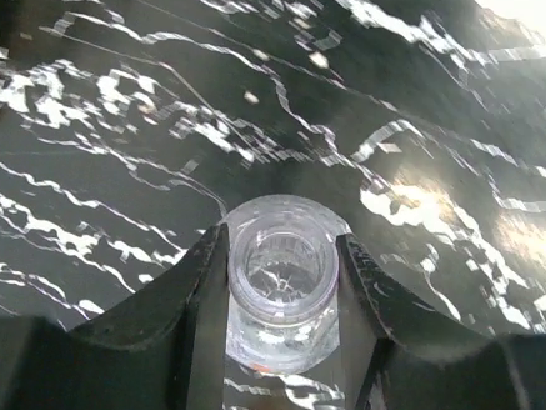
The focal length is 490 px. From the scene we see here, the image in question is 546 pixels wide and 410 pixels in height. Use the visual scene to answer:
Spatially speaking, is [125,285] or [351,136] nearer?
[351,136]

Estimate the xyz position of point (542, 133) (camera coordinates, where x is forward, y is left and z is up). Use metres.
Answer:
(0.252, -0.145, 0.038)

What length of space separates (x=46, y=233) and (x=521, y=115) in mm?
351

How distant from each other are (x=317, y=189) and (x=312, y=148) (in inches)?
1.05

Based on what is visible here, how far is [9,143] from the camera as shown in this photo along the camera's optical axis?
0.376 m

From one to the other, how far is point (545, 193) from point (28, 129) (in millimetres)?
352

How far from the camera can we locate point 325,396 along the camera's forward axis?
1.185 ft

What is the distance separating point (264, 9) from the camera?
27.7cm

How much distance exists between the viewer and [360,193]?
297 millimetres

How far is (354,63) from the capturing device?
0.271 m

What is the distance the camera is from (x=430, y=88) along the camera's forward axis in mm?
262

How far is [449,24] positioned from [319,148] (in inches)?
3.98

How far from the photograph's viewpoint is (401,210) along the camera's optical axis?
293 millimetres

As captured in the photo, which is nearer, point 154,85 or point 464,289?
point 464,289

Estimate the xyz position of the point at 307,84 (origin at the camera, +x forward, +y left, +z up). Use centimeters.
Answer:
(28.4, -2.1, 7.1)

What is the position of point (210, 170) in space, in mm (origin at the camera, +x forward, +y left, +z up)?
(327, 41, 23)

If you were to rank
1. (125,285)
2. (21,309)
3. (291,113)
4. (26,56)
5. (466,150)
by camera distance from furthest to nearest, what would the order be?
1. (21,309)
2. (125,285)
3. (26,56)
4. (291,113)
5. (466,150)

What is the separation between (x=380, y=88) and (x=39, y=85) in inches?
9.50

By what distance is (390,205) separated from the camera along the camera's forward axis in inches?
11.57

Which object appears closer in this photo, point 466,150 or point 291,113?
point 466,150

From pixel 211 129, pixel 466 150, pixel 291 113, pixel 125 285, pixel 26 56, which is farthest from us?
pixel 125 285

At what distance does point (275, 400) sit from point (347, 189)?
18.1 centimetres

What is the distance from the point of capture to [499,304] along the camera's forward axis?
0.293 meters
